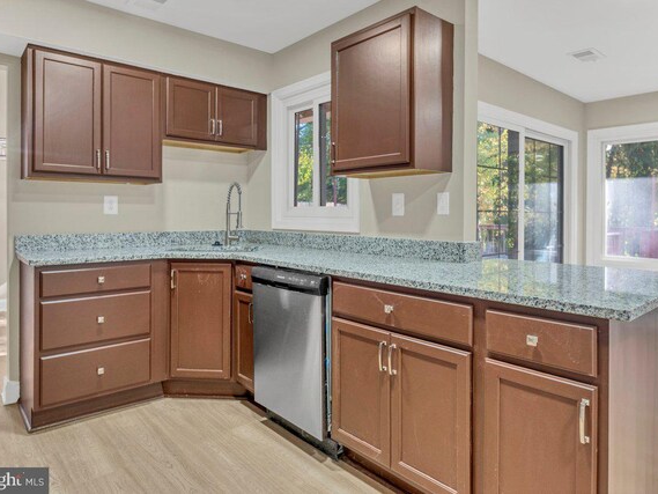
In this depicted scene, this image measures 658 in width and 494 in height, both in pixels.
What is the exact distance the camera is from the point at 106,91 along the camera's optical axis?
9.56 ft

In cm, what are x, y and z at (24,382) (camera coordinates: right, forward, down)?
(-173, 268, 77)

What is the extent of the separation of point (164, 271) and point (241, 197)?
47.1 inches

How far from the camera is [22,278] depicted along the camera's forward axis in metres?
2.79

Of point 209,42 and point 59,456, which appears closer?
point 59,456

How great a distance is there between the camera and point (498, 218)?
13.5 ft

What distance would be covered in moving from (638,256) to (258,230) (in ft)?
13.7

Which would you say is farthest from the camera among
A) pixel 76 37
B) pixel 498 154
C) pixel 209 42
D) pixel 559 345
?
pixel 498 154

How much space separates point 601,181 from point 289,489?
16.0ft

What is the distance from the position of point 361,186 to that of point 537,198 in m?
2.54

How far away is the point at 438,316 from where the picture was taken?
1690 millimetres

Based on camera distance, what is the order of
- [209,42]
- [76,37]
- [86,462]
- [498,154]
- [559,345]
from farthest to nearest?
[498,154] → [209,42] → [76,37] → [86,462] → [559,345]

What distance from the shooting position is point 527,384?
1.43 m

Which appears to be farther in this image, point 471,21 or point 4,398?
point 4,398

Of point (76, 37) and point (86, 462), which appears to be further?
point (76, 37)

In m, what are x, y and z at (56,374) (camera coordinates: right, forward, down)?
(-1.46, 2.51, 0.68)

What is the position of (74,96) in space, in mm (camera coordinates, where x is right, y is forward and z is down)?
(-1522, 2807, -900)

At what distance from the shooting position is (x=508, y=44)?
11.4ft

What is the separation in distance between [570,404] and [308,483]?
1.19 metres

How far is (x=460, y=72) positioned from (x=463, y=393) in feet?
5.33

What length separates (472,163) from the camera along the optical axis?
244cm

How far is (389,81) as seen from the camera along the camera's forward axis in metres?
2.32

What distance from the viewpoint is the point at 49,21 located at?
272cm
